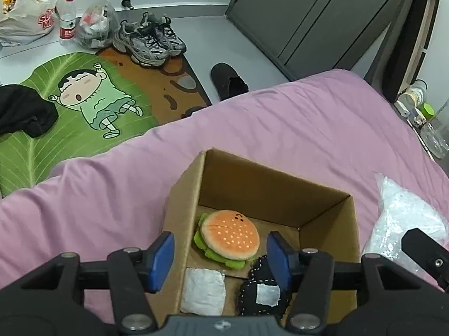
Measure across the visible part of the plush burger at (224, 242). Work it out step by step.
Real span ≈ 5.0 cm
Endpoints: (216, 261), (238, 213)
Span in the image = √((238 - 216)² + (261 - 213)²) = 53 px
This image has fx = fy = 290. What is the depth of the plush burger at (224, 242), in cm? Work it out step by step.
Depth = focal length × real span / span in the image = 290 × 5.0 / 53 = 27.4 cm
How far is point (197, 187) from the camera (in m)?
0.205
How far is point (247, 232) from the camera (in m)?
0.263
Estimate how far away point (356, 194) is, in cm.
39.2
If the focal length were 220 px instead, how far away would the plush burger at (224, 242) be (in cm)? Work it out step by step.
Depth = focal length × real span / span in the image = 220 × 5.0 / 53 = 20.8 cm
